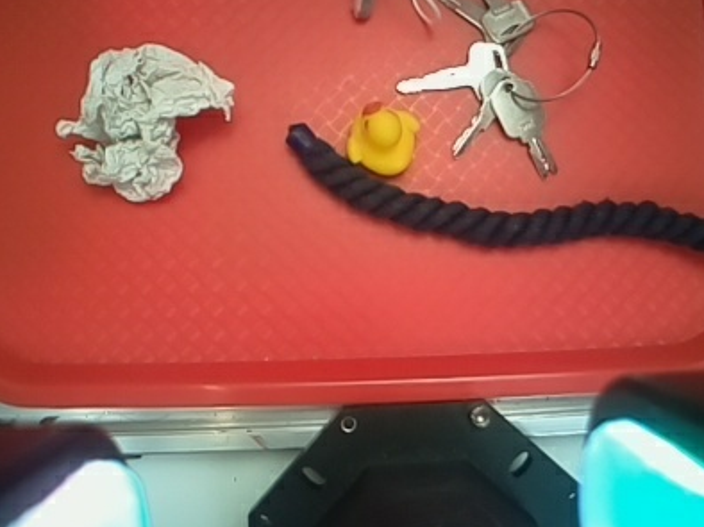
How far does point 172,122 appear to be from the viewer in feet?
0.911

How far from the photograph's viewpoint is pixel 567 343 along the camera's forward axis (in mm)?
287

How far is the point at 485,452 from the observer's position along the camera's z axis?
266mm

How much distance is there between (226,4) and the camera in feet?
0.956

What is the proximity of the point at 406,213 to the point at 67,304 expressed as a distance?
170 millimetres

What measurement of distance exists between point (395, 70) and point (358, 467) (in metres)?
0.190

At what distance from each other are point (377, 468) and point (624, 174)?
18.6cm

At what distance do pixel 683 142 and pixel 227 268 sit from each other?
0.239 metres

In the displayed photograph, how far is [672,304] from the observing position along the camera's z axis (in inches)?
11.30

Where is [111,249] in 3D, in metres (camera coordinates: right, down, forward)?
(-0.117, -0.007, 0.287)

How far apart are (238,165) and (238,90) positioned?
38 mm

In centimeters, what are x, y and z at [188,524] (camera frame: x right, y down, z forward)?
(-7.8, 12.4, 28.5)

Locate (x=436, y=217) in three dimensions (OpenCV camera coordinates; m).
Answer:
(0.040, -0.022, 0.280)

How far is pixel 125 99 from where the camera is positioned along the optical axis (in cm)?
27.1

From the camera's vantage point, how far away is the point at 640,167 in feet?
0.947

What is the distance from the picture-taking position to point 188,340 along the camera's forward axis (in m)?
0.286

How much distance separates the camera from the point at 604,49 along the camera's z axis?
289 mm

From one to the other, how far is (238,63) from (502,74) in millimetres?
132
